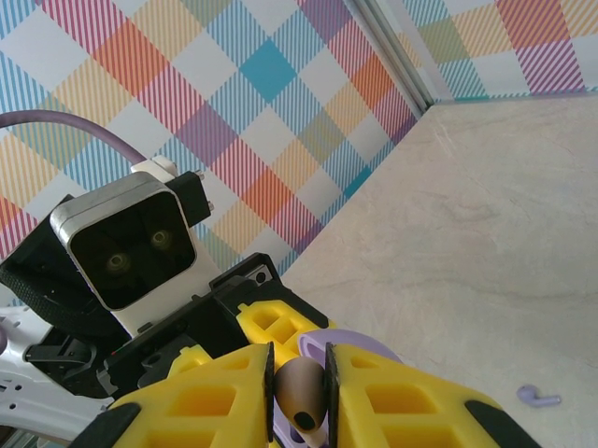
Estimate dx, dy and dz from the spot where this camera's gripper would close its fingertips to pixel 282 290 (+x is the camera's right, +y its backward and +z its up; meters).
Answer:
(-0.007, -0.071, 0.006)

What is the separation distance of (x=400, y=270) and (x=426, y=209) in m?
0.122

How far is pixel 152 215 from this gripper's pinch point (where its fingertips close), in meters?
0.081

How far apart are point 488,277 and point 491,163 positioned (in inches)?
8.62

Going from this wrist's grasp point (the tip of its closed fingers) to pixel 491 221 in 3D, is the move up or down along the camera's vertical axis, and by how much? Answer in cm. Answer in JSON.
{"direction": "up", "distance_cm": 4.0}

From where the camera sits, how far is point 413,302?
1.653ft

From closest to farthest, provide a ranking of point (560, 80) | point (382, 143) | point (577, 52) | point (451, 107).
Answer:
1. point (577, 52)
2. point (560, 80)
3. point (451, 107)
4. point (382, 143)

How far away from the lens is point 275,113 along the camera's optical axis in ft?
2.424

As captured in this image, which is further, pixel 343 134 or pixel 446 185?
pixel 343 134

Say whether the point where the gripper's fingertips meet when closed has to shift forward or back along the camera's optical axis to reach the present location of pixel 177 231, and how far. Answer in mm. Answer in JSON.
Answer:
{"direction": "forward", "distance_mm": 57}

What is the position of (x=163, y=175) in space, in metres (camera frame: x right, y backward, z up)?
(-0.059, -0.165, 0.023)

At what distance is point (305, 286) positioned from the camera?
689mm

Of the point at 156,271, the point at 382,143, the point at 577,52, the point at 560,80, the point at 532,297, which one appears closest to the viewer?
the point at 156,271

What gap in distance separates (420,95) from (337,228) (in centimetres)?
38.5

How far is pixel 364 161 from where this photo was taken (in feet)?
2.819

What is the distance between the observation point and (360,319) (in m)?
0.547

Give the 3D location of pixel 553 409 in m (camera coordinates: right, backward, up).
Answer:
(0.234, -0.329, -0.167)

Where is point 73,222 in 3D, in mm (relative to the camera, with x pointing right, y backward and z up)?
(-75, -124, 1)

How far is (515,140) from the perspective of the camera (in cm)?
58.1

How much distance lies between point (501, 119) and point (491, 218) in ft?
0.758

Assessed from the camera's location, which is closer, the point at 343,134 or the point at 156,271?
the point at 156,271

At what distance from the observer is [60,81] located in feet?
1.902

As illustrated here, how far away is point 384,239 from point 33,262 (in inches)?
20.65

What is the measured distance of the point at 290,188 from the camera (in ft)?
2.596

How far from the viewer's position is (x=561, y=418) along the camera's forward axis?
32.2 cm

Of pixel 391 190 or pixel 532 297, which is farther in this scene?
pixel 391 190

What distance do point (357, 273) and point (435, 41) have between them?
1.588ft
